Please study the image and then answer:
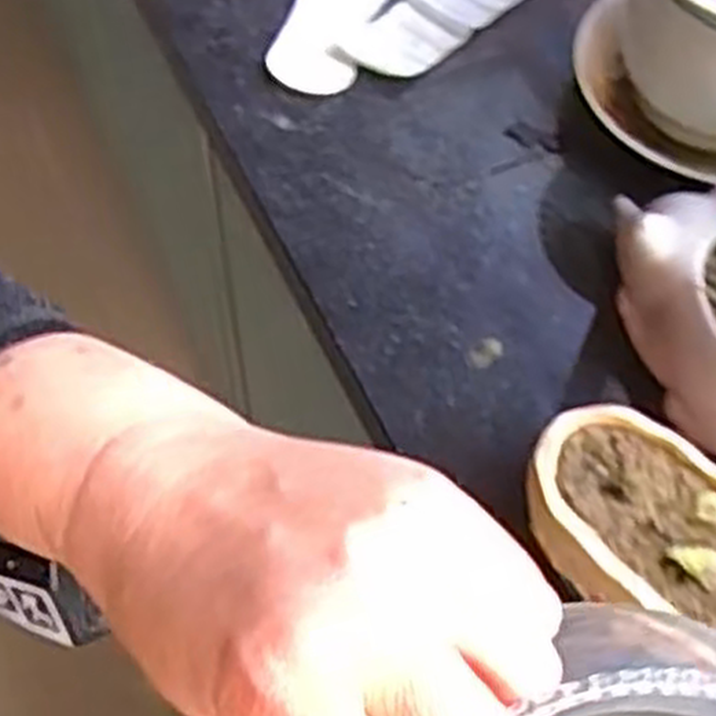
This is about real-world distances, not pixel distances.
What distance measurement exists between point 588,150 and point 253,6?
232 mm

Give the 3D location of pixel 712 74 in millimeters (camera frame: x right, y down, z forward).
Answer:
(196, -156, 564)

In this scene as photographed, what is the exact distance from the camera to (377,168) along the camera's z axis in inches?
23.69

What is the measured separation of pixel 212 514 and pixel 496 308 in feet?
1.116

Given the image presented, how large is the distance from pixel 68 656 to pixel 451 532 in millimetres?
789

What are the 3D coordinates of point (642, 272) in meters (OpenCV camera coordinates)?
(0.142, -0.042, 0.515)

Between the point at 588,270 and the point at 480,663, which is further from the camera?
the point at 588,270

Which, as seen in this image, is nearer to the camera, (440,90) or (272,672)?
(272,672)

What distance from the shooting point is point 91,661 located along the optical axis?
3.114 feet

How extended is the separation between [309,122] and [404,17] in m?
0.103

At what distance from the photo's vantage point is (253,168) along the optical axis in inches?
23.75

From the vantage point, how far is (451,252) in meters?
0.571

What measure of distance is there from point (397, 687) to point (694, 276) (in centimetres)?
33.7

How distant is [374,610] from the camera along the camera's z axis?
0.699ft

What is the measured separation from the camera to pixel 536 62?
0.638 m

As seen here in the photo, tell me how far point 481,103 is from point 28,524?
0.438 meters

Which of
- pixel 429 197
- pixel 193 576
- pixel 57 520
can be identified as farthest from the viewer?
pixel 429 197

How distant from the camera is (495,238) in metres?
0.577

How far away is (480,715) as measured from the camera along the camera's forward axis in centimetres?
21.2

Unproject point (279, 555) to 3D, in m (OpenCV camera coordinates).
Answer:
(-0.016, 0.041, 0.220)

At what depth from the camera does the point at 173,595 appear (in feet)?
0.749

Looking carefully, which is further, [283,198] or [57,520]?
[283,198]

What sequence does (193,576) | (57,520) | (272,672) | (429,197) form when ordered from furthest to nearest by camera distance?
(429,197) > (57,520) > (193,576) > (272,672)
